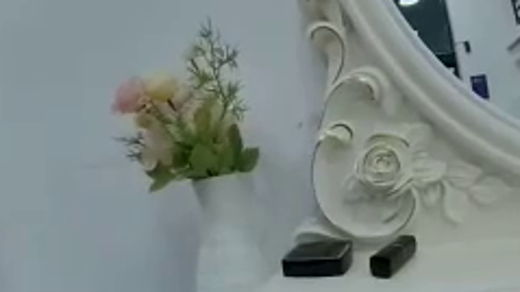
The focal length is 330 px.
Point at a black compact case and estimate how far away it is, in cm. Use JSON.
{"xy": [316, 258], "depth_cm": 31.4}
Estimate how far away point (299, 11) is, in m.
0.390
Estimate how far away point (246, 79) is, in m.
0.428
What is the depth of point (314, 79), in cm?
39.8
